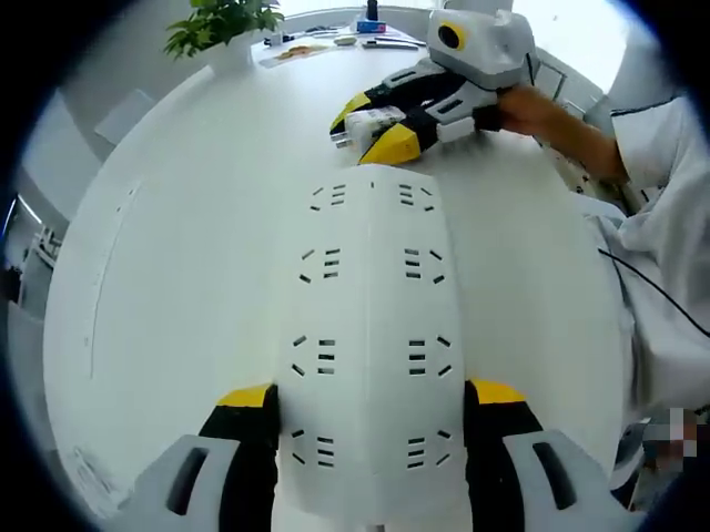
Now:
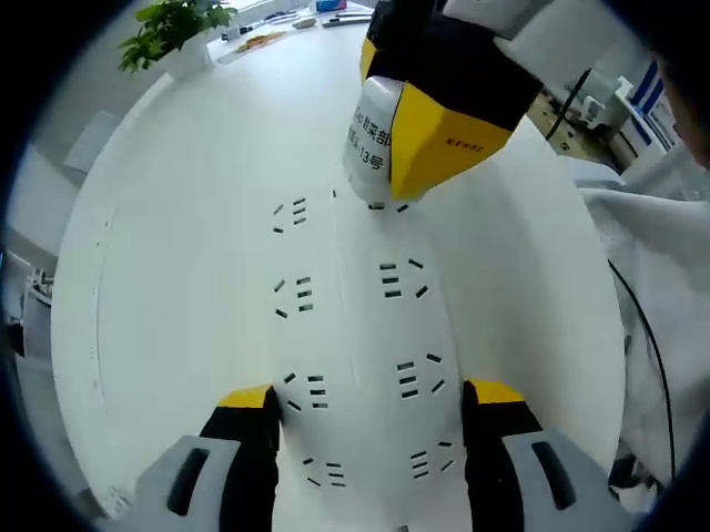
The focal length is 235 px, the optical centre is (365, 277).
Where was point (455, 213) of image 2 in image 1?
[469, 224]
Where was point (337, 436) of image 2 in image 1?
[339, 410]
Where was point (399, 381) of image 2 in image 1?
[409, 357]
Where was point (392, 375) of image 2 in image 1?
[402, 349]
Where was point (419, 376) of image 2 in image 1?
[429, 356]
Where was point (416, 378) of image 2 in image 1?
[425, 357]
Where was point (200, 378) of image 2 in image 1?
[201, 346]
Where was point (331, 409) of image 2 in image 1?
[336, 376]
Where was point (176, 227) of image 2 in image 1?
[205, 204]
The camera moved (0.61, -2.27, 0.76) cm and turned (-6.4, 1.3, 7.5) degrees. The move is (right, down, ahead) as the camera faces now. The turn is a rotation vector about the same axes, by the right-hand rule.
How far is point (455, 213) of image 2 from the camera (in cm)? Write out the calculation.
Match in image 1: (469, 224)
Lens distortion: too large to triangulate
Depth by eye ≈ 14.6 cm
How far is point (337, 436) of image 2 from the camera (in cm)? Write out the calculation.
Match in image 1: (339, 410)
Lens distortion: too large to triangulate
Depth by eye ≈ 8.6 cm
